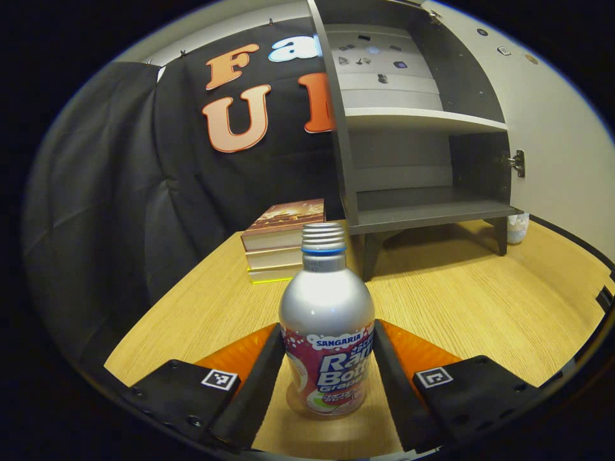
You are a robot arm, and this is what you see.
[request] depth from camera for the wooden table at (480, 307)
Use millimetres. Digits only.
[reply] 225
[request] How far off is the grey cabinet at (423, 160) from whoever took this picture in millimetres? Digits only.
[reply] 506
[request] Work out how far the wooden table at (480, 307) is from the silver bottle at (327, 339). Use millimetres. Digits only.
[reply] 313
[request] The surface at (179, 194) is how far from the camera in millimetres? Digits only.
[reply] 847
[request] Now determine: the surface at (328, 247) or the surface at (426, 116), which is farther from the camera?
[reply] surface at (426, 116)
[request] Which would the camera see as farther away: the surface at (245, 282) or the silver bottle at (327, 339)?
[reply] surface at (245, 282)
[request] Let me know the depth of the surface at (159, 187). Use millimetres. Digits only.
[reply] 766
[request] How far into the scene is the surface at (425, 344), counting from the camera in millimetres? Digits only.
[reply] 89
